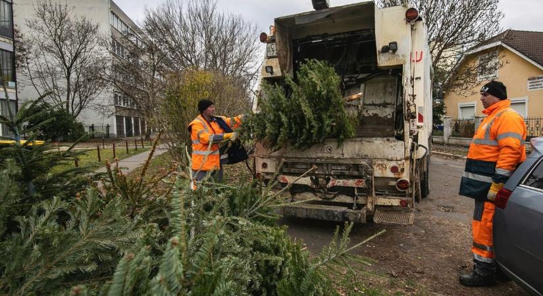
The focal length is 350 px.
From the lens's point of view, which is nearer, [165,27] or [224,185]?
[224,185]

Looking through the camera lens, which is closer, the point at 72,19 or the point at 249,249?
the point at 249,249

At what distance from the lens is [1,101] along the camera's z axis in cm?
2119

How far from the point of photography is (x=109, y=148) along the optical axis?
18.3 metres

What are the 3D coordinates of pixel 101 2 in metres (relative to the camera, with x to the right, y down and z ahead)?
(-16.00, -13.67, 32.53)

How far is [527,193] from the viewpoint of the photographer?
2730 mm

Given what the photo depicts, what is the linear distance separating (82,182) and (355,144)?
3.42 meters

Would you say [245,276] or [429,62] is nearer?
[245,276]

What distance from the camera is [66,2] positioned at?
3061 centimetres

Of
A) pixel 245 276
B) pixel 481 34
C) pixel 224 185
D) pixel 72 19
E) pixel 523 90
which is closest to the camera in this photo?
pixel 245 276

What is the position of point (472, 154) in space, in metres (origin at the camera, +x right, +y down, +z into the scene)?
(2.03, 0.06, 3.50)

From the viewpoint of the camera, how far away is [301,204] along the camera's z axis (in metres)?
4.84

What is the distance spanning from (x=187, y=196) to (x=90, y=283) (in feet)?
2.62

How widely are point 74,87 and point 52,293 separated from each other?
30165 mm

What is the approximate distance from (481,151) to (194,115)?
605 cm

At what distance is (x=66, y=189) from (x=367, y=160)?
3.54 metres

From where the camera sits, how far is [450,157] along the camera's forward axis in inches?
547

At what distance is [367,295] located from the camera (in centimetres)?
304

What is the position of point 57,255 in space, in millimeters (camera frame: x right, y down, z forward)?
(-754, 379, 1217)

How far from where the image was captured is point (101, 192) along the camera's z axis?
7.29 feet

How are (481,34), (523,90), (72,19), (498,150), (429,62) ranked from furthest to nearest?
(72,19), (523,90), (481,34), (429,62), (498,150)

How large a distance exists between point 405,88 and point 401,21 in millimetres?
1028

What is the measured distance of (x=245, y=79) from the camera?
19656mm
